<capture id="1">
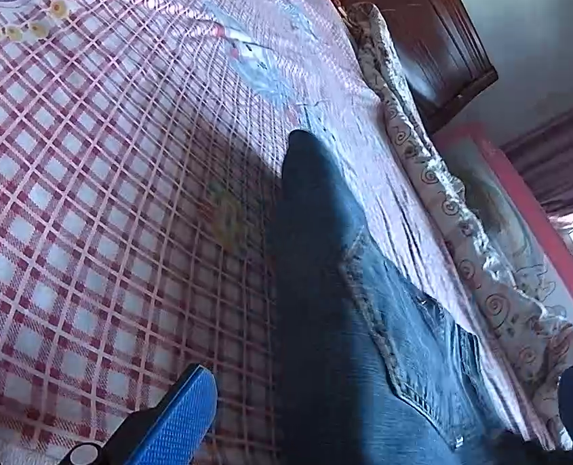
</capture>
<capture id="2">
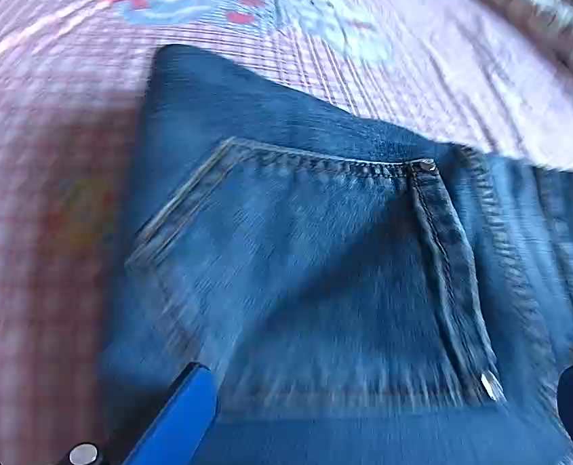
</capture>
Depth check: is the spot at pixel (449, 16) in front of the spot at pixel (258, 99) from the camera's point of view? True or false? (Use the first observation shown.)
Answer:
false
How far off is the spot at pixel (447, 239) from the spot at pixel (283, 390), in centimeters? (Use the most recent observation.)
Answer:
11.1 centimetres
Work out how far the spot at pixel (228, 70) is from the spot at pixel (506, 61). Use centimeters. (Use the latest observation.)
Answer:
53.1 centimetres
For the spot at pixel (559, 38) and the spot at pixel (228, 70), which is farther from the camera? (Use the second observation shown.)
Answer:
the spot at pixel (559, 38)
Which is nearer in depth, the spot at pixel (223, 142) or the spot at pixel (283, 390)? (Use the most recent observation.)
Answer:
the spot at pixel (283, 390)
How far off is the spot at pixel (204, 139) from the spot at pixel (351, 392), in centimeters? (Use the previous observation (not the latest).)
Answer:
17.8 centimetres
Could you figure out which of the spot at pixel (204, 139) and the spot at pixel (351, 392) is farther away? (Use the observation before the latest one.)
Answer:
the spot at pixel (204, 139)
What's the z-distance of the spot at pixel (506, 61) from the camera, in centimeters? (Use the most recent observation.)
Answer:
55.5 centimetres
